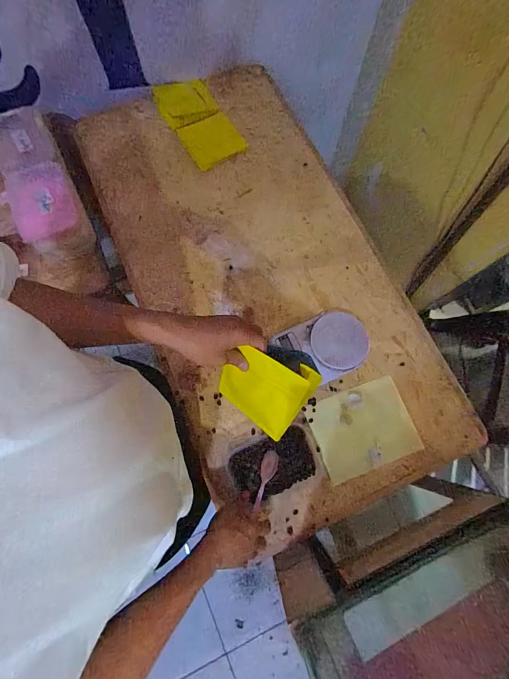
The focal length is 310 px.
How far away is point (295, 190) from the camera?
0.82 meters

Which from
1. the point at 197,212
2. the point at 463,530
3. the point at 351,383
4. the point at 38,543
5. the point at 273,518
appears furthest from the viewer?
the point at 197,212

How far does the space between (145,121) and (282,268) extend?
0.56 metres

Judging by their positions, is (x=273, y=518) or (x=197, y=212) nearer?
(x=273, y=518)

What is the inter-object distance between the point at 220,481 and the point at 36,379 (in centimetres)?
44.9

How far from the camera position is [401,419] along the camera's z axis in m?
0.67

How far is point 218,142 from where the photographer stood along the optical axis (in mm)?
860

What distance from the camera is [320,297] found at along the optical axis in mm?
744

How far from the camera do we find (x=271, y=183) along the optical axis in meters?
0.82

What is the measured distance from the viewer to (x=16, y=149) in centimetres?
73.8

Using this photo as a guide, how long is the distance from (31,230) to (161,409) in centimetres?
56.4

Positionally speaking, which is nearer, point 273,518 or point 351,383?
point 273,518

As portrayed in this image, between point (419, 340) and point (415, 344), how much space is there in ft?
0.05

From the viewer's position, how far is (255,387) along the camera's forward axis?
479 mm

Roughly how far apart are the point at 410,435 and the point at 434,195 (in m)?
0.78

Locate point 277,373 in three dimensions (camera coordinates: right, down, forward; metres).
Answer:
(0.031, 0.047, 0.431)

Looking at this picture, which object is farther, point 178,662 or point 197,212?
point 178,662

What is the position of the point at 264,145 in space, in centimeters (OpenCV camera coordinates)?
(2.8, -52.4, 84.9)

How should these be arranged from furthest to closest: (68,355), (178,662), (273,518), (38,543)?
(178,662) > (273,518) > (68,355) > (38,543)

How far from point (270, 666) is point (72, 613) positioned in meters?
1.42

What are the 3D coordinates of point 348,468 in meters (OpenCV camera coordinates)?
(0.191, 0.263, 0.640)

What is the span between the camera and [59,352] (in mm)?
312

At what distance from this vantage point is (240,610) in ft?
3.92
